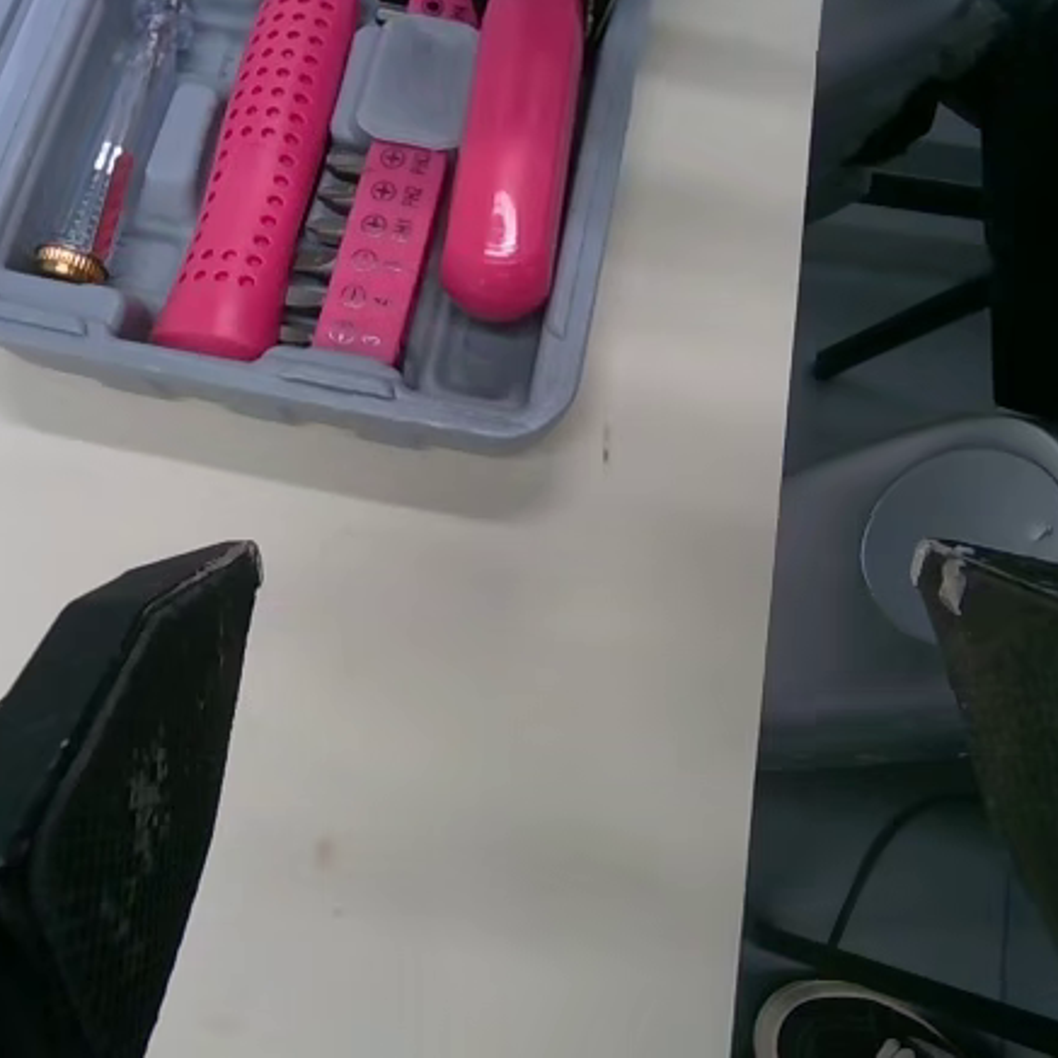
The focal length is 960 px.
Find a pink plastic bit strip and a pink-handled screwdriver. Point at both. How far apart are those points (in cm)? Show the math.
Pink plastic bit strip: at (386, 248), depth ~ 18.2 cm
Pink-handled screwdriver: at (228, 294), depth ~ 17.5 cm
Difference across the image ~ 3.0 cm
Depth difference = 18.2 - 17.5 = 0.7 cm
Straight-line distance = sqrt(difference across the image**2 + depth difference**2) = sqrt(3.0**2 + 0.7**2) = 3.1 cm
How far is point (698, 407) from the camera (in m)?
0.19
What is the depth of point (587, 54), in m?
0.20
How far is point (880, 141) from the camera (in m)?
0.38
